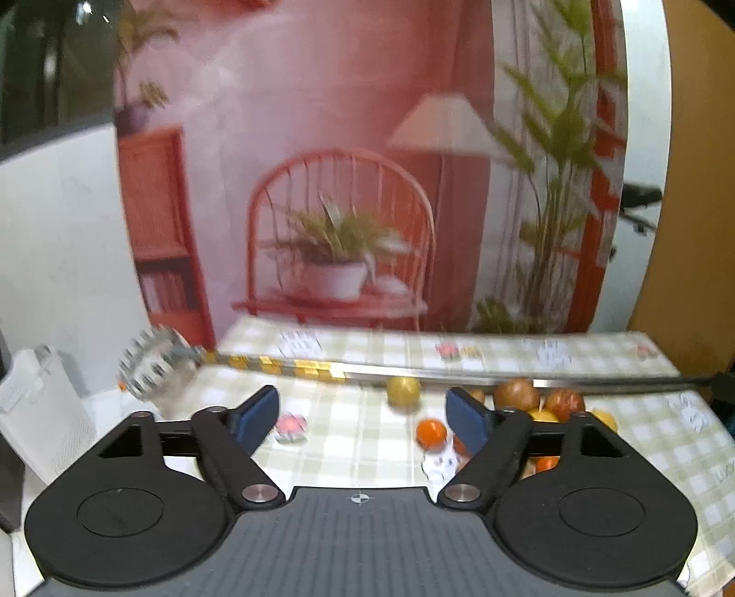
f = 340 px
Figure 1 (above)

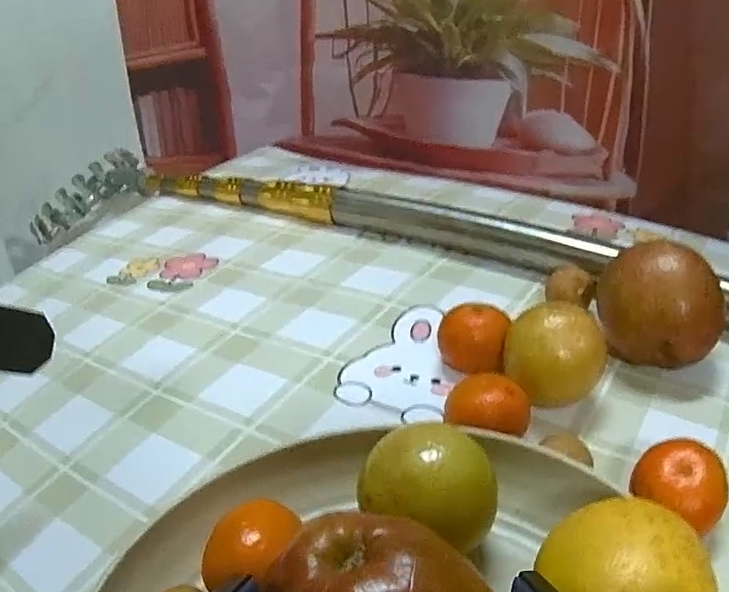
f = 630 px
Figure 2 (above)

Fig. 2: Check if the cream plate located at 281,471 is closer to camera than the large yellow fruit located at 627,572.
No
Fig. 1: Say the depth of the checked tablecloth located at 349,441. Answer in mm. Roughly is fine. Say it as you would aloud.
Three hundred ninety-five millimetres
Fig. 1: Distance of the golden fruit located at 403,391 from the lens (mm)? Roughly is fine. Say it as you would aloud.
Four hundred thirty millimetres
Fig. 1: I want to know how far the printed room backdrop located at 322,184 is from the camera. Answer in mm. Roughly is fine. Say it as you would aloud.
Six hundred thirty millimetres
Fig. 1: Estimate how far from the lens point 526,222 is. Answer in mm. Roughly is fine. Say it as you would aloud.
Six hundred sixty-three millimetres
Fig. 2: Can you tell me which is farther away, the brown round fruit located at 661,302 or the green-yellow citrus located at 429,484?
The brown round fruit
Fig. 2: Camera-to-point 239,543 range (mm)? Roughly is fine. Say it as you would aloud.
One hundred sixty millimetres
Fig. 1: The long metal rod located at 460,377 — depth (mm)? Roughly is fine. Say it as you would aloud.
Four hundred sixty millimetres
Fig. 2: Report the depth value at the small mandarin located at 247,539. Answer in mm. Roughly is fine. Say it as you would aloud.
One hundred sixty-one millimetres
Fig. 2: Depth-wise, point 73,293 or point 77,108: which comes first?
Point 73,293
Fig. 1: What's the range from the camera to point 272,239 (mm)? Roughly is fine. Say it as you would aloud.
Six hundred eighty-six millimetres
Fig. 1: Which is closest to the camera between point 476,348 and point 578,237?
Point 476,348
